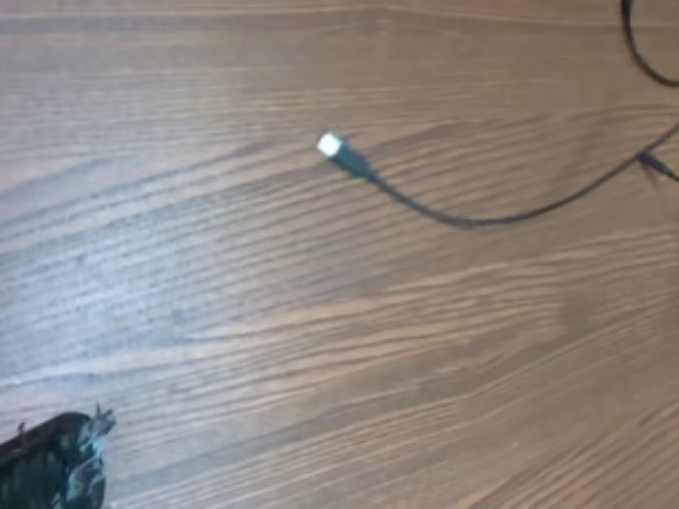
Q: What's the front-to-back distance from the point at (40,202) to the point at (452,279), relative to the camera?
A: 0.104 m
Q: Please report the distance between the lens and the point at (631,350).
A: 0.626 m
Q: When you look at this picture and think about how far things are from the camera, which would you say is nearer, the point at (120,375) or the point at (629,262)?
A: the point at (120,375)
